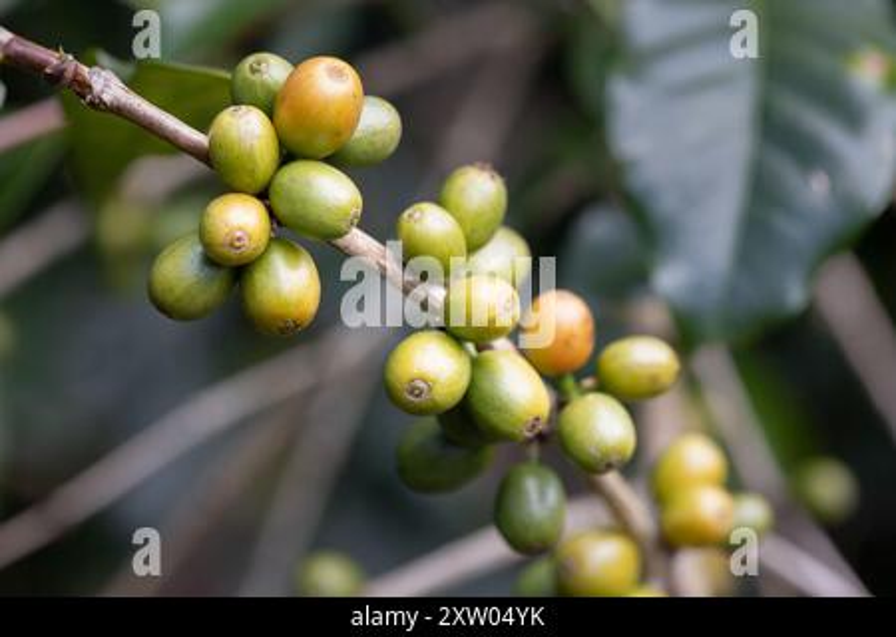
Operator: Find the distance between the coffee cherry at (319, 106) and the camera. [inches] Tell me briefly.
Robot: 10.7 inches from the camera.
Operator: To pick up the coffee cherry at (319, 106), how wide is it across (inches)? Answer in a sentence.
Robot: That'd be about 0.5 inches.
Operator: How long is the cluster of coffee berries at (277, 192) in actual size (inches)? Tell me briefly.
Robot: Around 1.8 inches, longest side.
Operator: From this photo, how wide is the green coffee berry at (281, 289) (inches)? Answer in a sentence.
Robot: It measures about 0.5 inches.
